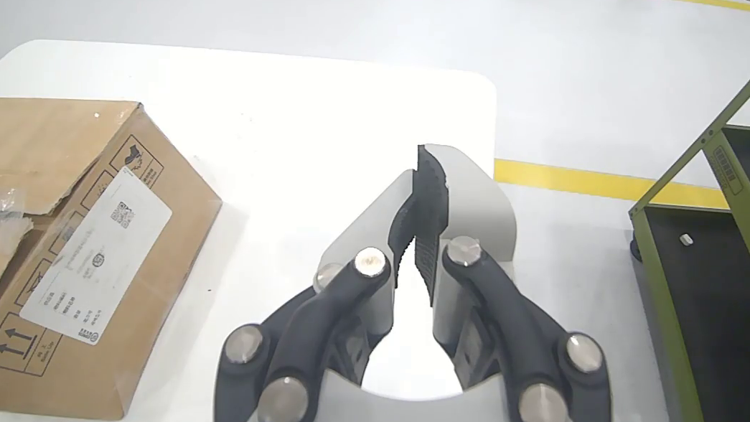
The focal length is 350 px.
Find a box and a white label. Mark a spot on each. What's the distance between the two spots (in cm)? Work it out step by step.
Box: at (94, 220), depth ≈ 24.2 cm
White label: at (81, 288), depth ≈ 23.5 cm
Difference in the image plane ≈ 4.9 cm
Depth difference = 24.2 - 23.5 = 0.7 cm
Total distance = sqrt(difference in the image plane^2 + depth difference^2) = sqrt(4.9^2 + 0.7^2) = 4.9 cm
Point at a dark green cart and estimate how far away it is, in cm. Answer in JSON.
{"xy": [748, 365], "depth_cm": 70.1}
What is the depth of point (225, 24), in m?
1.53
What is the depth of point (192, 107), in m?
0.46
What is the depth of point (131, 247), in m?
0.28
